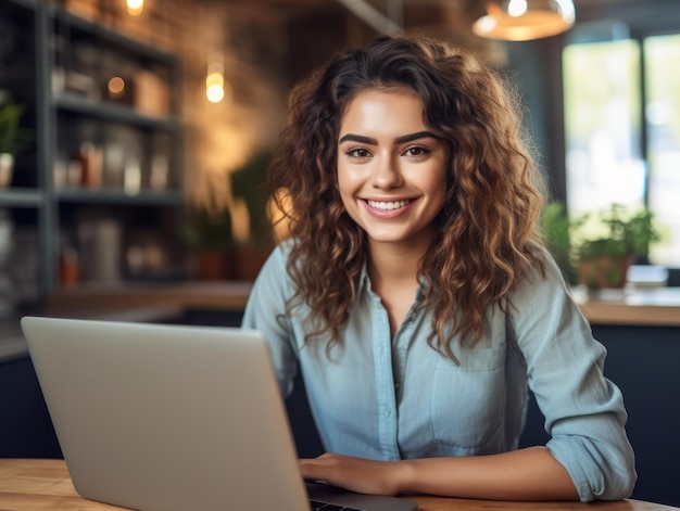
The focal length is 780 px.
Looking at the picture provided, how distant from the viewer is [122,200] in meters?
3.59

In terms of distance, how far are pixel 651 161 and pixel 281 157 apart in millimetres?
4050

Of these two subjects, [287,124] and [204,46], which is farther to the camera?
[204,46]

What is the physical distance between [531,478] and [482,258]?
1.43ft

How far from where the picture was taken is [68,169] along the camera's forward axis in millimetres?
3342

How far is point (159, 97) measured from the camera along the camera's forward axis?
4.01 m

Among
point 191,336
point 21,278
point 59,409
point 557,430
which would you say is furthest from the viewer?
point 21,278

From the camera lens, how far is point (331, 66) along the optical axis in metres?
1.52

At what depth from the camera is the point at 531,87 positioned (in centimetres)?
532

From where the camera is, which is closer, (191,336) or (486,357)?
(191,336)

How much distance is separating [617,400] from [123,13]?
3475mm

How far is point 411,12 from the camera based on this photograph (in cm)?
524

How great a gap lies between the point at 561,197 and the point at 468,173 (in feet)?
13.4

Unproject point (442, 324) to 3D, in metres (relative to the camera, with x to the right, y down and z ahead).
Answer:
(0.18, 0.12, 1.40)

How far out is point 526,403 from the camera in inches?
63.6

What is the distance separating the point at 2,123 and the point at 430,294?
5.11ft

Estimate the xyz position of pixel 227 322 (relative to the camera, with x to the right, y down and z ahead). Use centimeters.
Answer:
(-42, 25, 290)

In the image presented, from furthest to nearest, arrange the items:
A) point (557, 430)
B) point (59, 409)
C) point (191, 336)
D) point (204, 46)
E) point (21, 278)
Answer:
point (204, 46) > point (21, 278) > point (557, 430) > point (59, 409) > point (191, 336)

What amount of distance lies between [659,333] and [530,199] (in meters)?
1.01

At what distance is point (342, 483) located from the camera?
3.55 ft

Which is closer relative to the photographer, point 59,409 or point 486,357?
point 59,409

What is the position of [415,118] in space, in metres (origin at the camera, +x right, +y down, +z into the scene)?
(0.13, -0.24, 1.39)

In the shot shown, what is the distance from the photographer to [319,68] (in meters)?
1.58
